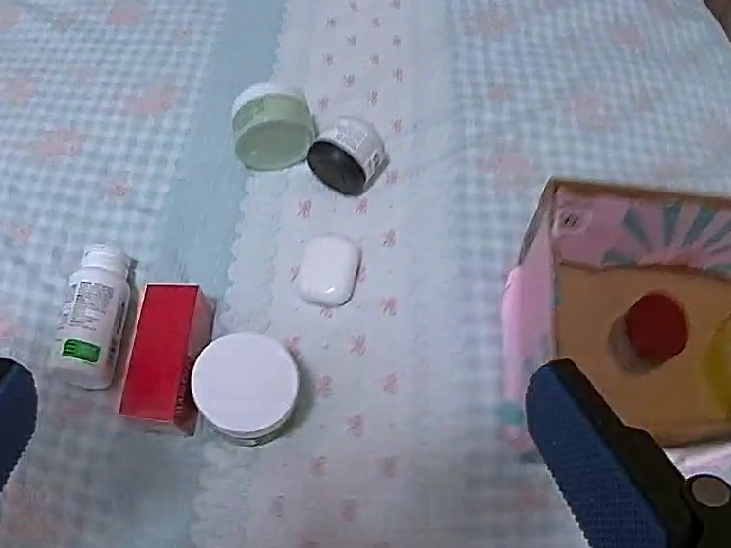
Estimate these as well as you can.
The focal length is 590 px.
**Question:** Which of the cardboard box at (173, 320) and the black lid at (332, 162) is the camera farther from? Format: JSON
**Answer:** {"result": "black lid"}

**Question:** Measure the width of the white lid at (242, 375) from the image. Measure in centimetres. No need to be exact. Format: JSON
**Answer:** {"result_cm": 7}

